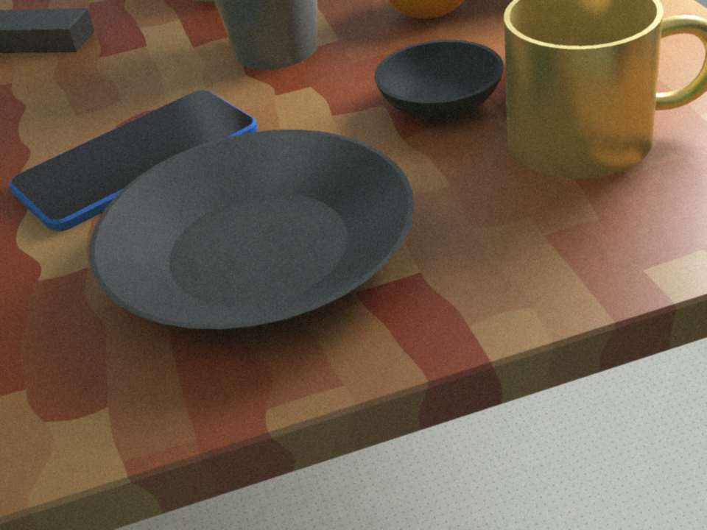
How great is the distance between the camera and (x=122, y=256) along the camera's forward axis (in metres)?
0.520

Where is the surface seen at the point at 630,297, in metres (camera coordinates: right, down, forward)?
(0.133, 0.015, 0.471)

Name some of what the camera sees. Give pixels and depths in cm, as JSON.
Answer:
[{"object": "bowl", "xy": [439, 78], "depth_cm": 64.7}, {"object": "mug", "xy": [588, 86], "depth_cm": 51.3}]

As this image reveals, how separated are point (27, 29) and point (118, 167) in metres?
0.220

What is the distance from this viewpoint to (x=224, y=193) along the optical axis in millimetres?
571

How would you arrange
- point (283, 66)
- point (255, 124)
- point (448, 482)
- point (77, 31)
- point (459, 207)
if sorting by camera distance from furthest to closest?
point (448, 482) > point (77, 31) > point (283, 66) > point (255, 124) > point (459, 207)

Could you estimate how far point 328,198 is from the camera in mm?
556

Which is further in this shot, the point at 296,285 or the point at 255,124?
the point at 255,124

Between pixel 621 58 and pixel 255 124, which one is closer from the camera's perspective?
pixel 621 58

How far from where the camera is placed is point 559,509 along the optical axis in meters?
1.208

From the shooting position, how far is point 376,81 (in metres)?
0.615

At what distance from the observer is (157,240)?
0.541 m

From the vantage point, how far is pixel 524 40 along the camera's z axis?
0.516 m

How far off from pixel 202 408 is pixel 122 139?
0.810 ft

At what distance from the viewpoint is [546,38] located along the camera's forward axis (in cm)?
58.1

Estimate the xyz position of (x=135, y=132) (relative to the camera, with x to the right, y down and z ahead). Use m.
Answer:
(-0.142, -0.086, 0.636)

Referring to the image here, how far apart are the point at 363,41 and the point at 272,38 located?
0.073 metres

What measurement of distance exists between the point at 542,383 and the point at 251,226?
0.185 m
